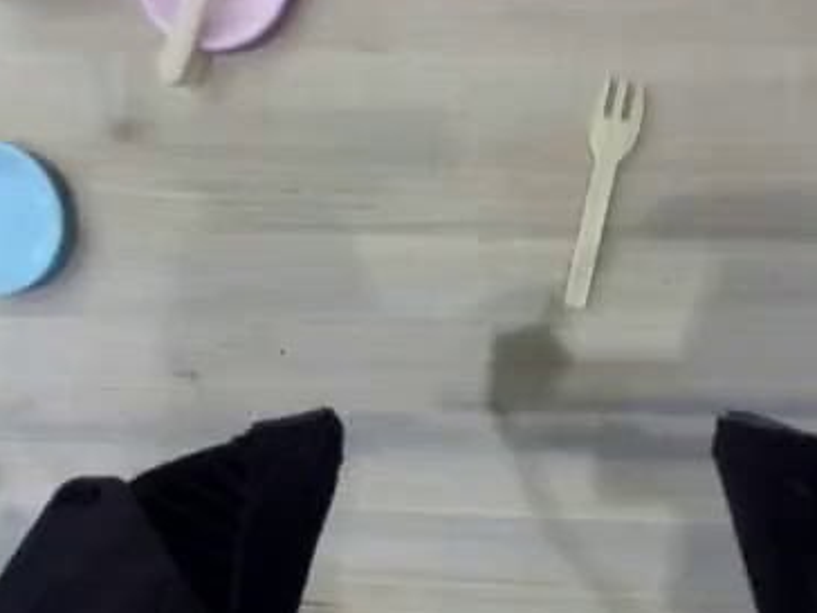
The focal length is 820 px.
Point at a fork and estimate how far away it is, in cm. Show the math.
Location: (616, 122)
Opposite edges: (565, 300), (628, 82)
Size in pixels = √((628 - 565)² + (300 - 82)²) = 227 px
Actual size ≈ 10.9 cm
Distance from the camera = focal length · actual size / size in pixels = 820 · 10.9 / 227 = 39.4 cm
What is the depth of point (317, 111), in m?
0.412
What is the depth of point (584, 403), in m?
0.417
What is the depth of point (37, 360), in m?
0.441
